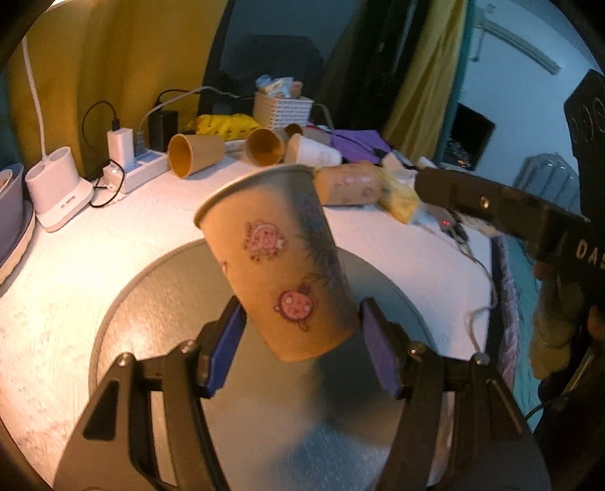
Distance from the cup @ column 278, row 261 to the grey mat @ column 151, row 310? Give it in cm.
Around 14.6 cm.

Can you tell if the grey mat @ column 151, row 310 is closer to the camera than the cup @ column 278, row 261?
No.

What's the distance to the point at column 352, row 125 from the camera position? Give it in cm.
Around 99.6 cm.

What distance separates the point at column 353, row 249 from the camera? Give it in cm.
Around 28.0 cm.

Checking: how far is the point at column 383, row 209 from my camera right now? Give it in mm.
Around 376 mm.

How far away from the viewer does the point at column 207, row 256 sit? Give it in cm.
Around 21.9 cm.

